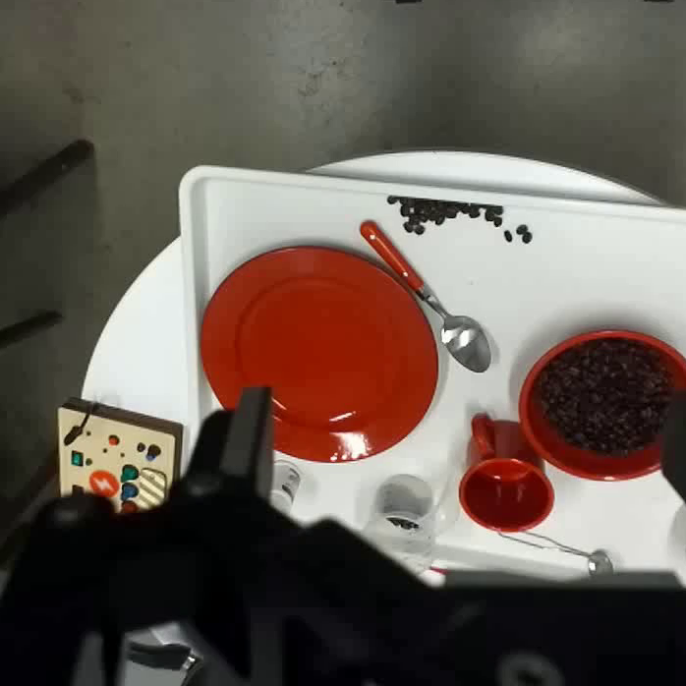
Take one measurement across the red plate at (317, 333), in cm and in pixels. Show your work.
Real size ≈ 25.3 cm
Edge pixels: (230, 275), (412, 428)
Size in pixels = √((412 − 230)² + (428 − 275)²) = 238 px
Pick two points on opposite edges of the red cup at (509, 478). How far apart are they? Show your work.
Real size ≈ 10.8 cm
Edge pixels: (499, 531), (519, 427)
Size in pixels = √((519 − 499)² + (531 − 427)²) = 106 px
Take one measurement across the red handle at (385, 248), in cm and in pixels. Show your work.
Real size ≈ 8.7 cm
Edge pixels: (363, 223), (420, 288)
Size in pixels = √((420 − 363)² + (288 − 223)²) = 86 px
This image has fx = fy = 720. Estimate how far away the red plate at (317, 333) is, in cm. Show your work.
Depth = focal length × real size / size in pixels = 720 × 25.3 / 238 = 76.5 cm
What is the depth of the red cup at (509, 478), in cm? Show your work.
Depth = focal length × real size / size in pixels = 720 × 10.8 / 106 = 73.4 cm
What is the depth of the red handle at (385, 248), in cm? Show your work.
Depth = focal length × real size / size in pixels = 720 × 8.7 / 86 = 72.8 cm
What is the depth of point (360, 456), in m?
0.808
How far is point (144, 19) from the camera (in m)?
1.450
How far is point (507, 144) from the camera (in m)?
1.365
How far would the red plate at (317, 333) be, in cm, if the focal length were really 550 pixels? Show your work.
Depth = focal length × real size / size in pixels = 550 × 25.3 / 238 = 58.5 cm
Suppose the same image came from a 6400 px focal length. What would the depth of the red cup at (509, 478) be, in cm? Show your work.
Depth = focal length × real size / size in pixels = 6400 × 10.8 / 106 = 652.1 cm
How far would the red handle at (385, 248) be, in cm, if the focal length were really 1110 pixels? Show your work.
Depth = focal length × real size / size in pixels = 1110 × 8.7 / 86 = 112.3 cm
